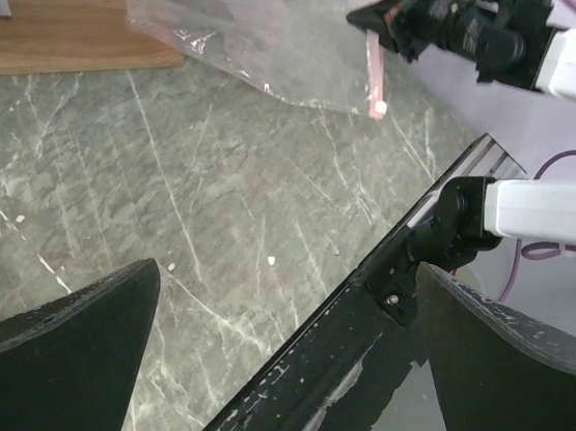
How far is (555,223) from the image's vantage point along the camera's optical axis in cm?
36.4

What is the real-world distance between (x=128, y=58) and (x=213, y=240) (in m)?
0.238

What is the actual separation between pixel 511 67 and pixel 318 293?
0.295 metres

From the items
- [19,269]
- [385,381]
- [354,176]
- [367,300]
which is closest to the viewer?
[19,269]

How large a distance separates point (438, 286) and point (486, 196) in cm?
33.8

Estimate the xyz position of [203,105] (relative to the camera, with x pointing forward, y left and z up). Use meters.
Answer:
(0.547, 0.101, 0.133)

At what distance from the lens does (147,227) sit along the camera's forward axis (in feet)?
1.502

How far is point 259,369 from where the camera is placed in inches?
17.52

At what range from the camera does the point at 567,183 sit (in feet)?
1.179

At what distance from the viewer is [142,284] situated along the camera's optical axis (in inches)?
5.33

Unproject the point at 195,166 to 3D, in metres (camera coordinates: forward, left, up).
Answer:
(0.508, 0.103, 0.055)

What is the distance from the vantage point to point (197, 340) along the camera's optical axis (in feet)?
1.406

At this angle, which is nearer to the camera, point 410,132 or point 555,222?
point 555,222

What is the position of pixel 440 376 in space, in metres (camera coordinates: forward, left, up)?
(0.120, -0.042, -0.044)

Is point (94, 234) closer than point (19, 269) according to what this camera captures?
No

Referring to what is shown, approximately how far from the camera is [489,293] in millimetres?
584

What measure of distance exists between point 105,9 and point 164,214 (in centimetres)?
26.9

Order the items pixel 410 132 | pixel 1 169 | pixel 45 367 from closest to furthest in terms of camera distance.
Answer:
pixel 45 367, pixel 1 169, pixel 410 132

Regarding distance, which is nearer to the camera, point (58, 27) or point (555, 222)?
point (555, 222)

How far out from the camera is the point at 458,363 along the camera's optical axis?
10.7 cm

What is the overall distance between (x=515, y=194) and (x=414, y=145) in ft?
0.886

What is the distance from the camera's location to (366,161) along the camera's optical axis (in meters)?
0.606

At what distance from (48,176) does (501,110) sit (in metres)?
0.635
